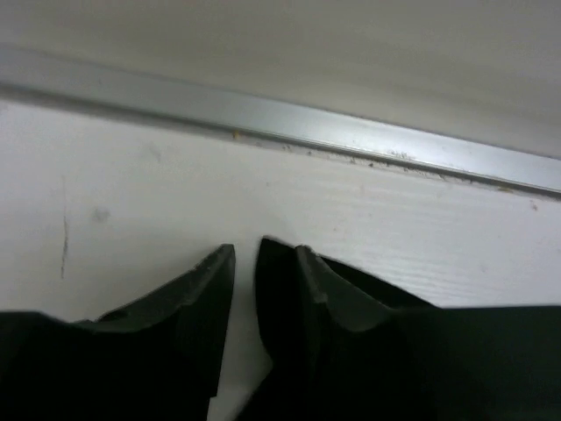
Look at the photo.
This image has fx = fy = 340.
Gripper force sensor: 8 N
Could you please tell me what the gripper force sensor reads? 8 N
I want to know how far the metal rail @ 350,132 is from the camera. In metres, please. 0.174 metres
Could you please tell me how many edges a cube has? Twelve edges
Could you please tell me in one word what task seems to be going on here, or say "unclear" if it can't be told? Unclear
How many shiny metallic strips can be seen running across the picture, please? Just one
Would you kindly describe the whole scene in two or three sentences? A pale, slightly marked surface fills much of the view, with a shiny silver strip running across it at a slight slant and small brownish specks along its lower edge. Dark, nearly black shapes with pointed tops cover the bottom of the picture. The image is a little blurry, so it is hard to say what the dark shapes are.
